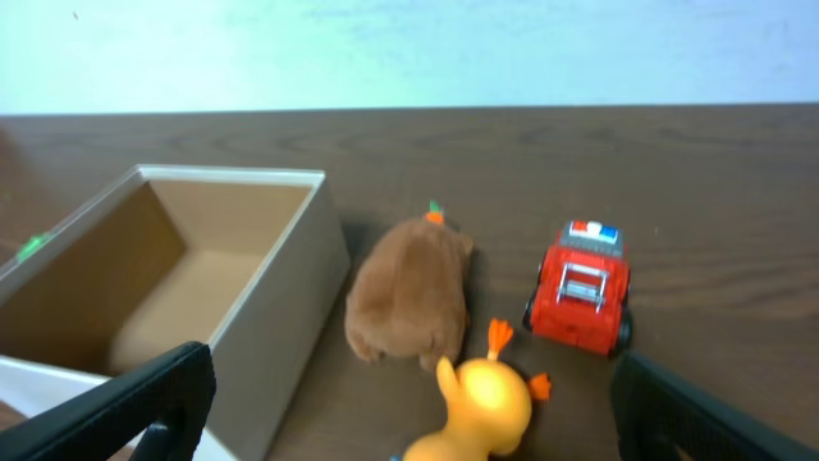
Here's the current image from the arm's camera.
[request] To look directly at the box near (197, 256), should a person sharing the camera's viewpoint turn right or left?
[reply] left
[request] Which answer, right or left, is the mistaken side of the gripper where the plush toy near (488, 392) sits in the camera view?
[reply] left
